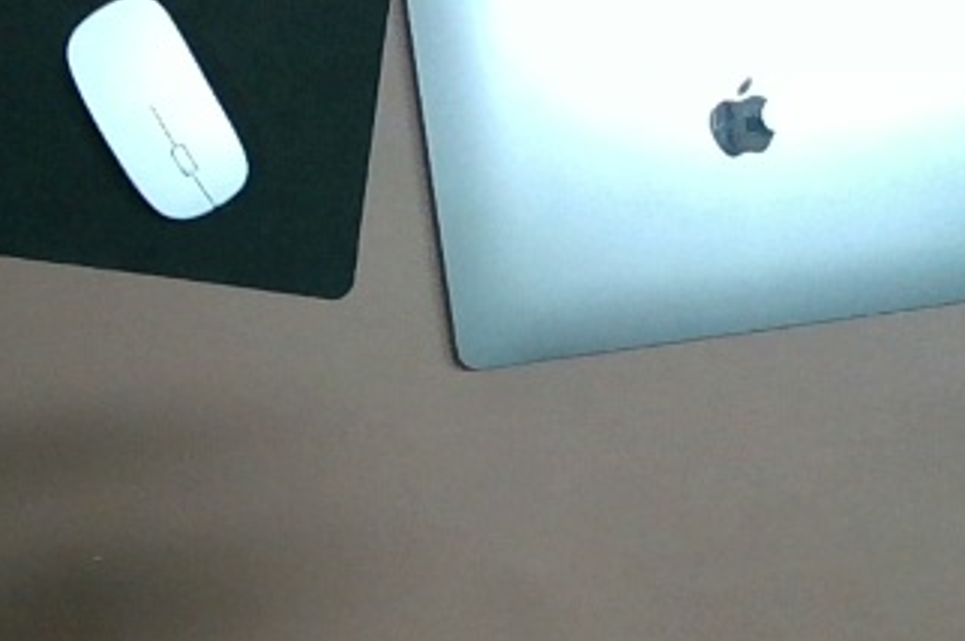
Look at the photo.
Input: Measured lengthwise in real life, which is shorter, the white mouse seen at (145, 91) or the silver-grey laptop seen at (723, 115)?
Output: the white mouse
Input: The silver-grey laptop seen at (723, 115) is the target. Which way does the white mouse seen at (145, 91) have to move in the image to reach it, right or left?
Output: right
